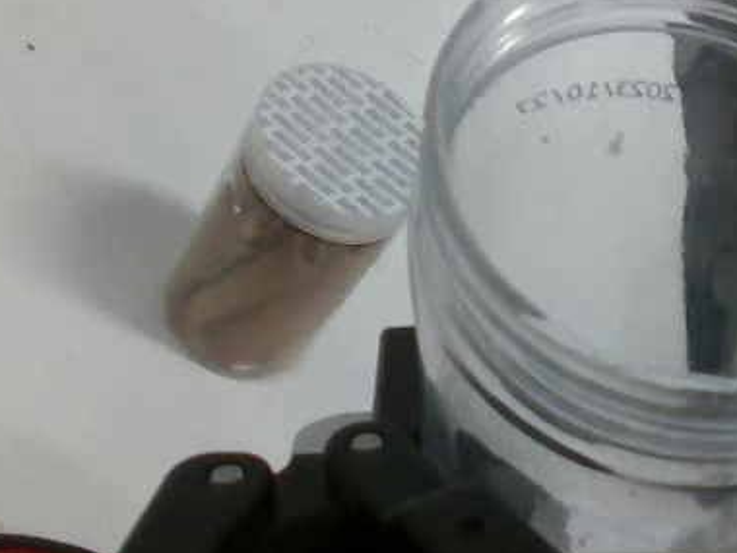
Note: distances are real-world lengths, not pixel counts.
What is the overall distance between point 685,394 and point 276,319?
304 mm

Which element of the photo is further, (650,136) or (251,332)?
(251,332)

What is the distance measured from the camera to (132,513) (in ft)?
1.379

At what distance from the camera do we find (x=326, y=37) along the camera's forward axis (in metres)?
0.583

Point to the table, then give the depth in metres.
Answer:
(22,4), 0.516 metres

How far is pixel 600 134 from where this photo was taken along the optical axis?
18.3 cm

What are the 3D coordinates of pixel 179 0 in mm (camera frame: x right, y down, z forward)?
(-89, -130, 555)

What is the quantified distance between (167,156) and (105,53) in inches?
2.26

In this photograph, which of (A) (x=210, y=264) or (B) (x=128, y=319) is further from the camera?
(B) (x=128, y=319)

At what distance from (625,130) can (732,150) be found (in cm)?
1.7

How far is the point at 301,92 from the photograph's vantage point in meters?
0.390

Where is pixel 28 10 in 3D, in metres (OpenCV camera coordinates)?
(-0.148, -0.116, 0.516)

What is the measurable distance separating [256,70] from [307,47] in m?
0.034

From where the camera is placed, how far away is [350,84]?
402mm

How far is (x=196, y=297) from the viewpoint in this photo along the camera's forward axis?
0.440 metres

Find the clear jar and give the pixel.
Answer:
[699, 218]

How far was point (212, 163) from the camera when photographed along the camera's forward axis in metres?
0.514

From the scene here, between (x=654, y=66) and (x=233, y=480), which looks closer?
(x=233, y=480)

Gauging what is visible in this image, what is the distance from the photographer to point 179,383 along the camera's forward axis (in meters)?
0.453
